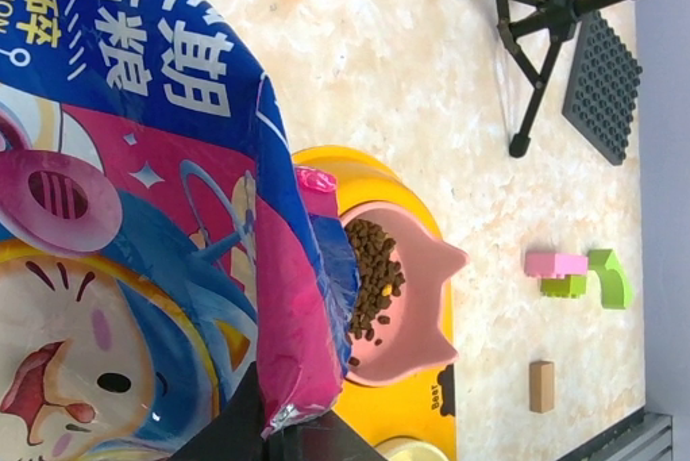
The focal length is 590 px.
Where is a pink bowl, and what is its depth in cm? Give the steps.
Pixel: (415, 349)
Edges: (403, 208), (410, 373)
Apparent span = √((410 − 403)² + (373 − 208)²) = 165 px
True span ≈ 11.9 cm
Distance = focal length × true span ÷ apparent span = 590 × 11.9 ÷ 165 = 42.6 cm
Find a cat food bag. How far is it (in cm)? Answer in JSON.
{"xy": [20, 245], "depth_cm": 17.8}
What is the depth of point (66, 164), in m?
0.176
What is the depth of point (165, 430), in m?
0.170
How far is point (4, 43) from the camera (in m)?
0.170
